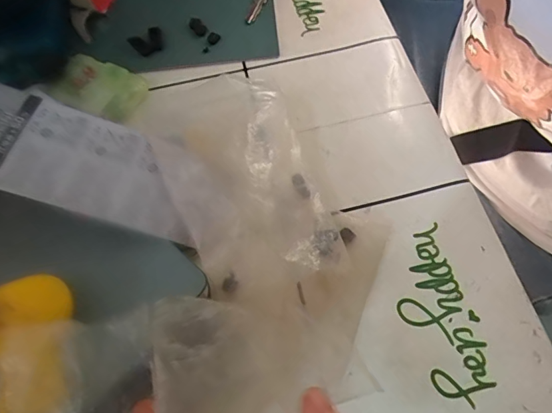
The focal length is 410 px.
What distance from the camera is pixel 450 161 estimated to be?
219 millimetres

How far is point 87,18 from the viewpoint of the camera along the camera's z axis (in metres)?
0.28

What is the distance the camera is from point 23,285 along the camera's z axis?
18.0 cm

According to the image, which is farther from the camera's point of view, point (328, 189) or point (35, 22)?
point (35, 22)

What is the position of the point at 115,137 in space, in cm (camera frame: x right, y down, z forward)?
(-8.1, -3.5, 20.9)

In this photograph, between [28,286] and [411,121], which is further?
[411,121]

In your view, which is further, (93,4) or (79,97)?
(93,4)

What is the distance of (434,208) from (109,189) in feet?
0.54

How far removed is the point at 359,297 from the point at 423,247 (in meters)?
0.04

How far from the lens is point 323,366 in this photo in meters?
0.18

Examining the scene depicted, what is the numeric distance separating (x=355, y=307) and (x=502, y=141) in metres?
0.25

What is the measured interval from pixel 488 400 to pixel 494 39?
7.50 inches

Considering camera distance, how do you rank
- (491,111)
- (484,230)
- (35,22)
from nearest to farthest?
(484,230) → (35,22) → (491,111)

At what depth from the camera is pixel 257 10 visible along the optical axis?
277mm

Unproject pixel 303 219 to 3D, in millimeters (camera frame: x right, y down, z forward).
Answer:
(14, 7, 210)

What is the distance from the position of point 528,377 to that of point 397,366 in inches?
2.18

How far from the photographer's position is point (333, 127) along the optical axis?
237mm

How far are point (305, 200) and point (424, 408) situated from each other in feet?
0.36

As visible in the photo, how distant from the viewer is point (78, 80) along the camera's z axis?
249 mm

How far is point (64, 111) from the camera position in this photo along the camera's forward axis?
0.21m

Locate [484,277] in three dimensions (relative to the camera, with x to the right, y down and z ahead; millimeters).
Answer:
(100, 34, 193)

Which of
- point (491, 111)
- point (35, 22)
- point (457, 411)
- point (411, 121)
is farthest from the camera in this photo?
point (491, 111)

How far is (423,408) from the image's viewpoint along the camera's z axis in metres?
0.17
